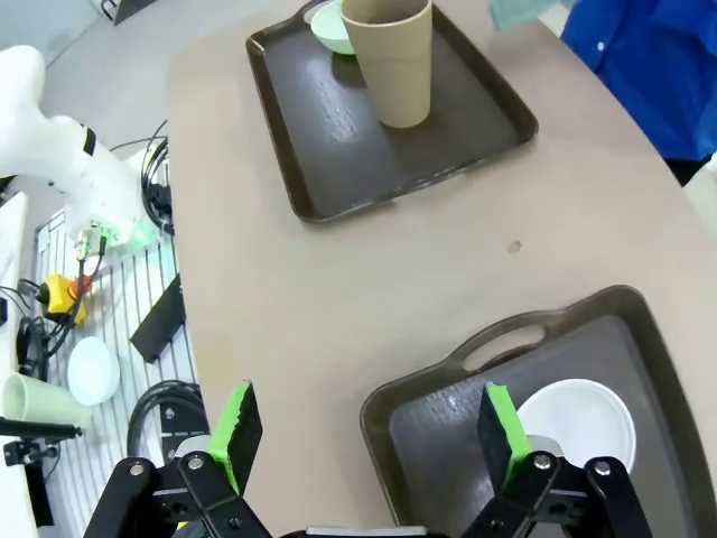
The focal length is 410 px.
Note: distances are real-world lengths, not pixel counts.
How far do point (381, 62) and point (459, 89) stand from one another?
6.20 inches

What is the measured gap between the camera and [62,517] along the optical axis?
1.700 ft

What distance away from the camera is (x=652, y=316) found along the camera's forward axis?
30.8 centimetres

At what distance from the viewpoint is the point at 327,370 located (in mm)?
382

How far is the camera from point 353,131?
0.47 m

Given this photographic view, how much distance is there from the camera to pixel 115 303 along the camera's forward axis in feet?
2.09

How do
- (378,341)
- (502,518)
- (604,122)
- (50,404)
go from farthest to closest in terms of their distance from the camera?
(50,404) → (604,122) → (378,341) → (502,518)

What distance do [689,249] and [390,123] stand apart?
14.77 inches

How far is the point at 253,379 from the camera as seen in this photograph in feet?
1.29

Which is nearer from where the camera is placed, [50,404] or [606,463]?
[606,463]

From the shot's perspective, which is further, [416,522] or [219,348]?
[219,348]

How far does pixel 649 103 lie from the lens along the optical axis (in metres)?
0.45

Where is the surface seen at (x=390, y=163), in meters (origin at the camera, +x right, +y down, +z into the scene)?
(0.030, -0.128, 0.441)

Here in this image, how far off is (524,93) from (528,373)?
341 mm

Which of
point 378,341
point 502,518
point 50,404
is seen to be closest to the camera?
point 502,518

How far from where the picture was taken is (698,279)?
0.33 m

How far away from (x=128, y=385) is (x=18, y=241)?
0.49m

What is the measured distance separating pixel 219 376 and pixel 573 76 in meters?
0.57

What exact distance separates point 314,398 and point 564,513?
0.31 meters

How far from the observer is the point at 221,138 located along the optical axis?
516 mm

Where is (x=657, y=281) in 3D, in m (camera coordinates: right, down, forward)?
(0.303, 0.004, 0.344)

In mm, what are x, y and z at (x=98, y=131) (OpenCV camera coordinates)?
(-1615, -893, 2001)

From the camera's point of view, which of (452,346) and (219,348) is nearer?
(452,346)
